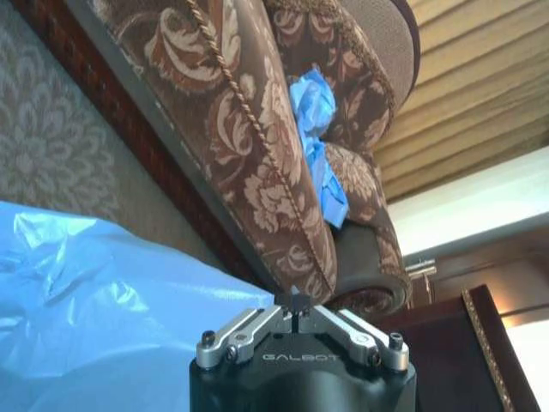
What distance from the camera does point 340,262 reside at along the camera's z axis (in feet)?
3.997

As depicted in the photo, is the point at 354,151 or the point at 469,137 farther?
the point at 469,137

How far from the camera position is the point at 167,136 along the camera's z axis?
732 mm

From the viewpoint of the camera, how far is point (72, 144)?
0.679 meters

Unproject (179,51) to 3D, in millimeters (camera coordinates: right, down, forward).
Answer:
(-190, -226, 536)

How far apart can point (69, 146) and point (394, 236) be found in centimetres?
130.0

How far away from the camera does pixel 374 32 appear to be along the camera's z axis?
4.775 ft

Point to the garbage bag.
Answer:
[103,317]

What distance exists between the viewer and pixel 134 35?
1.664 ft

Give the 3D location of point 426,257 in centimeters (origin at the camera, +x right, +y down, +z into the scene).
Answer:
(121.2, 30.1, 226.6)

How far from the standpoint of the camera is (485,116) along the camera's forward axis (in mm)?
2555

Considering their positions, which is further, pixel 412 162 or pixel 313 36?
pixel 412 162

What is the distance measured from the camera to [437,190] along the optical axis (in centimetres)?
245.1

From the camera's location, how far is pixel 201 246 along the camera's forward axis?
3.513 ft

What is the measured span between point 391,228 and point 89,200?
124.0 centimetres

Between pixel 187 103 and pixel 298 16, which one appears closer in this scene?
pixel 187 103

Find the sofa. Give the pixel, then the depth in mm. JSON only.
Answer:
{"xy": [257, 162], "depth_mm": 707}

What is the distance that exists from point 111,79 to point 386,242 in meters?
1.142

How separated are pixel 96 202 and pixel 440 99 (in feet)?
8.749
